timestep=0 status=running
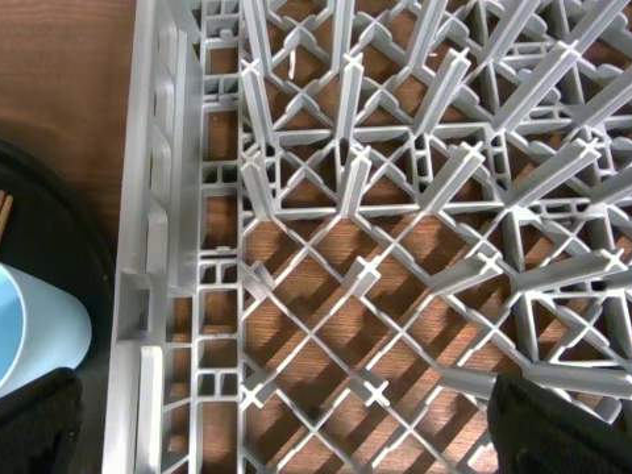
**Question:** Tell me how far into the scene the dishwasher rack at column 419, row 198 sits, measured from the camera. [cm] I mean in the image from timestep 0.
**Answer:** 28 cm

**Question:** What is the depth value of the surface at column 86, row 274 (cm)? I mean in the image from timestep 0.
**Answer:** 28 cm

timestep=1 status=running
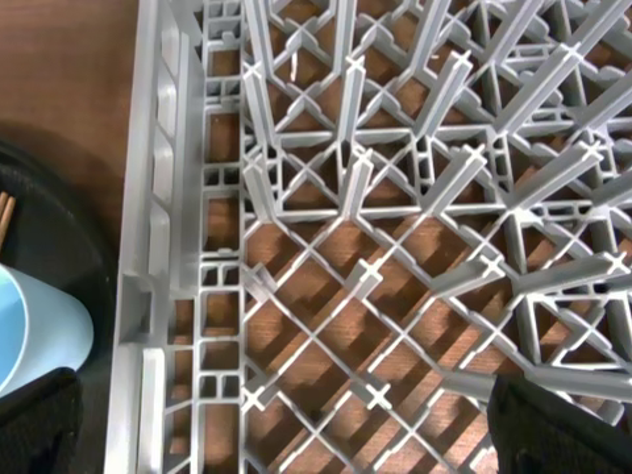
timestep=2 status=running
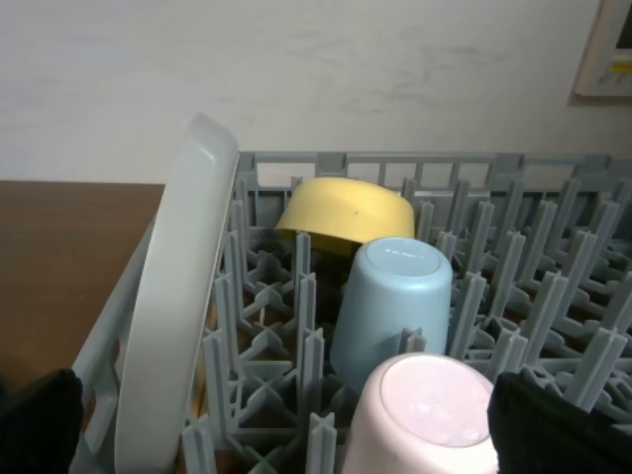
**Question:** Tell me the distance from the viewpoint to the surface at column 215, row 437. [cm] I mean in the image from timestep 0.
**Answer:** 26 cm

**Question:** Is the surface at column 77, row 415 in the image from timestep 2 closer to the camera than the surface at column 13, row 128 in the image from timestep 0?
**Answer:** yes

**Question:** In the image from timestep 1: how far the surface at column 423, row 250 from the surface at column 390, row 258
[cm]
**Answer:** 2 cm

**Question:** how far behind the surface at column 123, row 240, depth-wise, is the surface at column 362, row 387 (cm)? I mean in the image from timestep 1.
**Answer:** 6 cm

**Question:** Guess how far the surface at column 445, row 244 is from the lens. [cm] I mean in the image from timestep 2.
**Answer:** 35 cm

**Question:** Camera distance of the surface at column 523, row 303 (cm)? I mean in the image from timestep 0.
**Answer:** 27 cm

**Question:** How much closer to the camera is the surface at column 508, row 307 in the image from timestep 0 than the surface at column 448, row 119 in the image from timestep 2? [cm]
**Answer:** 32 cm

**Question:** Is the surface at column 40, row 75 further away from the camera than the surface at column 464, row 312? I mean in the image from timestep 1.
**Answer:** yes

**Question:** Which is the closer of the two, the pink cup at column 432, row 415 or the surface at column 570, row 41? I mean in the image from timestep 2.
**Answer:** the pink cup at column 432, row 415

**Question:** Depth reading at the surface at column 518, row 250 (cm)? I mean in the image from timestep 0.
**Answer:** 28 cm

